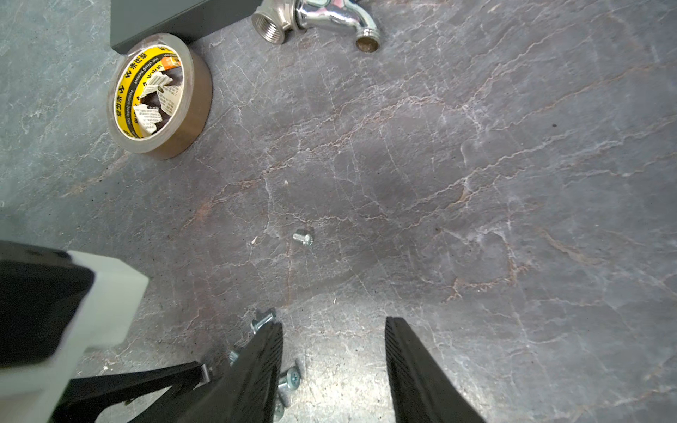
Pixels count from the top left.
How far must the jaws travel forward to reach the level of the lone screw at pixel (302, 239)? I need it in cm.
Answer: about 7.5 cm
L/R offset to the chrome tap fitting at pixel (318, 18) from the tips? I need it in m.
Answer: left: 0.012 m
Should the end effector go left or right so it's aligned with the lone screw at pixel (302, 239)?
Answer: left
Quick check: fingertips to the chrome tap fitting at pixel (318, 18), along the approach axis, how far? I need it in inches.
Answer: about 5.7 in
